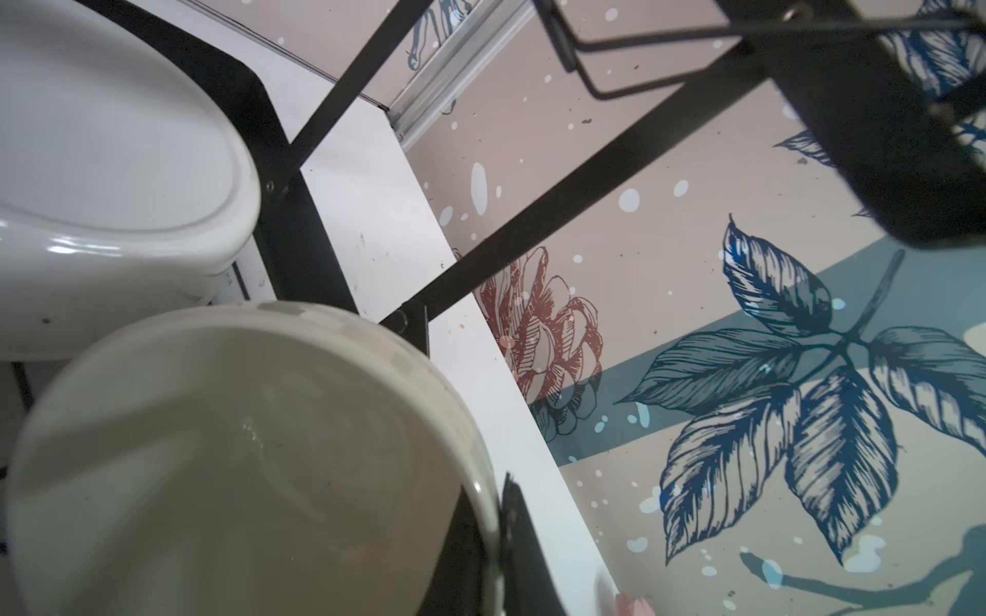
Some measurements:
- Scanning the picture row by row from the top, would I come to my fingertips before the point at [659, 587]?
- Yes.
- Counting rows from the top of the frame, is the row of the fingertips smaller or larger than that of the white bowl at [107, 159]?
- Larger.
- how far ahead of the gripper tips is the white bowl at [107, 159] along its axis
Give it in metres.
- Around 0.049 metres.
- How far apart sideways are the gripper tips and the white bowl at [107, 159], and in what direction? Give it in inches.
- Left: 4.4 inches.
